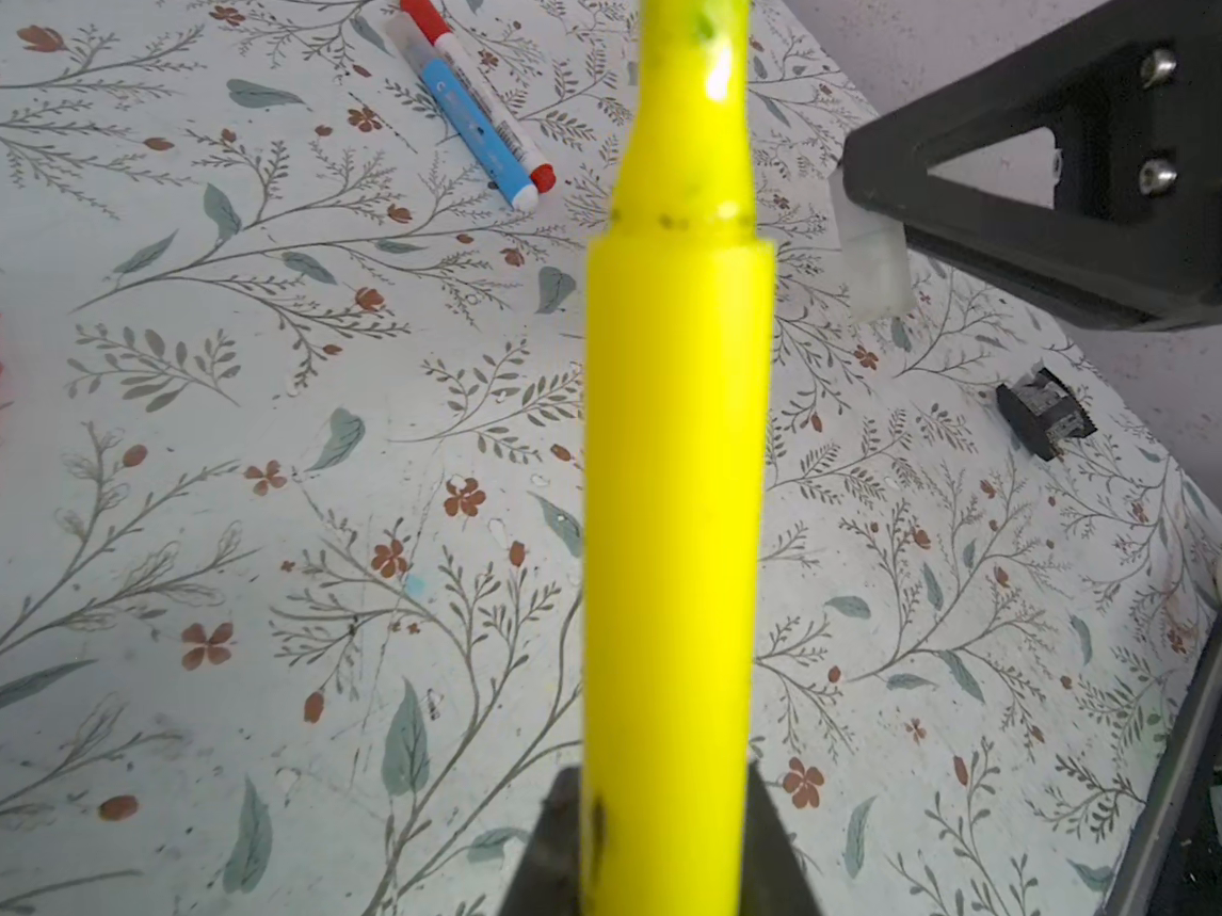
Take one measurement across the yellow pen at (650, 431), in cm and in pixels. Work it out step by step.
Actual size ≈ 1.5 cm
Opposite edges: (586, 431), (765, 433)
Size in pixels = √((765 − 586)² + (433 − 431)²) = 179 px
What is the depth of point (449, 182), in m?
0.369
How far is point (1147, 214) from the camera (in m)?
0.149
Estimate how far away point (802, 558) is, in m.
0.343
